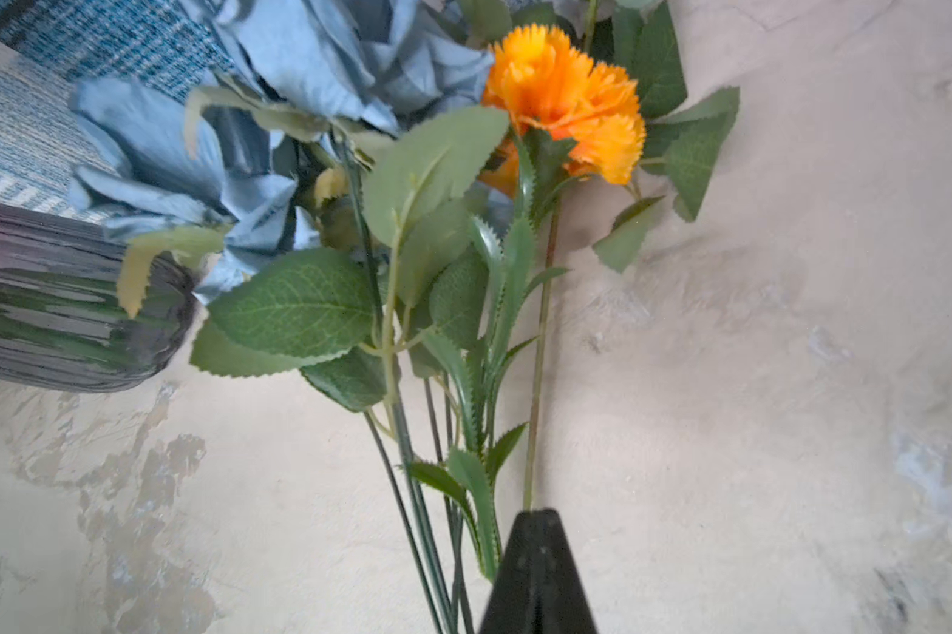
the orange bloom ahead of fingertips along the tool axis:
10.4cm
planar end effector move to the orange bloom:
0.9cm to the right, 8.6cm up
